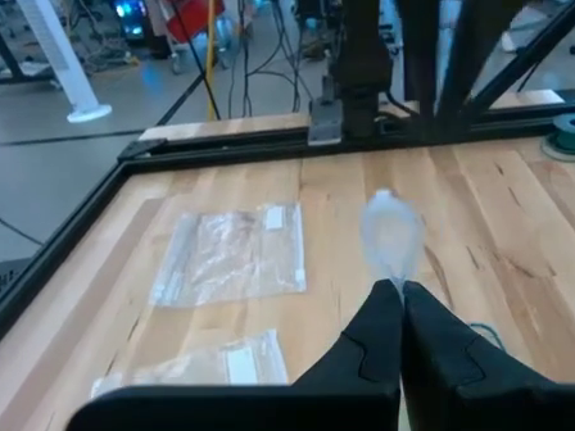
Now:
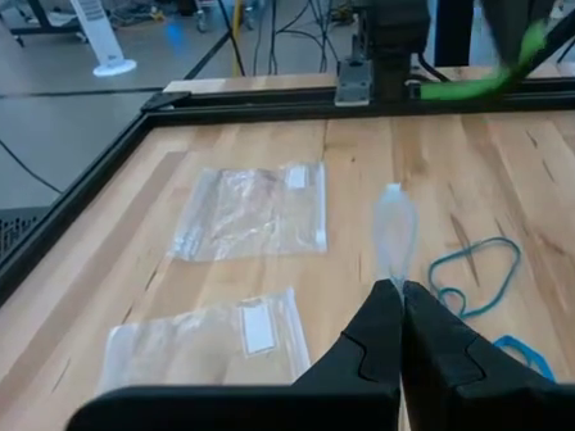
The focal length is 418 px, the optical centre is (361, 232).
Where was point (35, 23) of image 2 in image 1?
[7, 73]
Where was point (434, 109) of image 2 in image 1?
[403, 143]
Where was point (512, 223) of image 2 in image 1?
[483, 251]
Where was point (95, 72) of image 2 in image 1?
[69, 118]
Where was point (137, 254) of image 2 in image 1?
[119, 304]
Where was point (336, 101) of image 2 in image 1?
[310, 141]
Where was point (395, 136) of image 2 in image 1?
[368, 172]
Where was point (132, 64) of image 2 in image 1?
[107, 109]
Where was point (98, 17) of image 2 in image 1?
[71, 65]
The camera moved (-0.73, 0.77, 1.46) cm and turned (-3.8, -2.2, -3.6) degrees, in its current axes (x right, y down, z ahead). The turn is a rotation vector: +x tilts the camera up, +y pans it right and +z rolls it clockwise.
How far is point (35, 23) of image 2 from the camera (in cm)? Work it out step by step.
Match in image 1: (7, 73)
Lens distortion: small
Without the rotation = (7, 73) rotated by (3.8, 2.2, 3.6) degrees = (35, 24)
Shift in y = 24 - 23 = 1 px, too small to triangulate
Estimated depth ≈ 357.5 cm
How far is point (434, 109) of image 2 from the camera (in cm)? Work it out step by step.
Match in image 1: (403, 143)
Lens distortion: small
Without the rotation = (403, 143) rotated by (3.8, 2.2, 3.6) degrees = (427, 116)
Shift in x = 427 - 434 = -7 px, too small to triangulate
Estimated depth ≈ 60.1 cm
